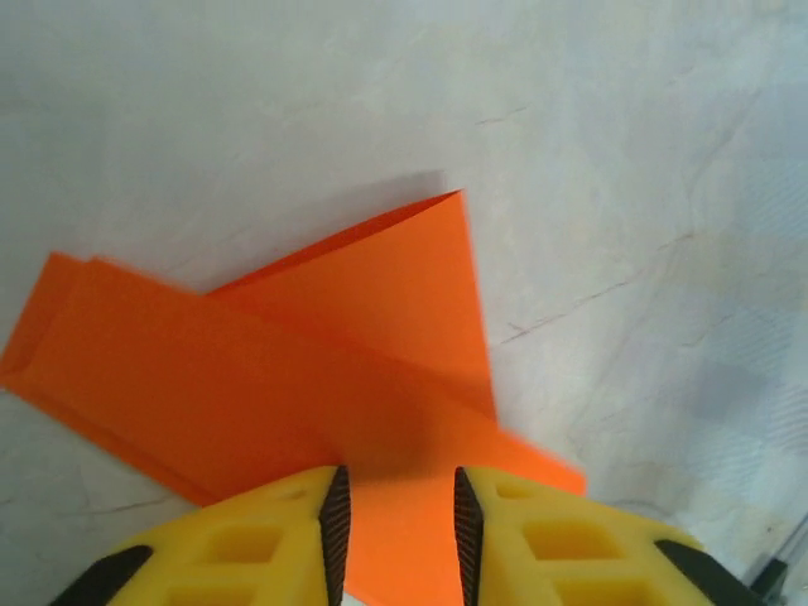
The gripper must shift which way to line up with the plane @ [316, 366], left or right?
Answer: left
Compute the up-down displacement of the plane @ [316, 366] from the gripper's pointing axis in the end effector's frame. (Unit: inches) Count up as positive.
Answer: 1.1
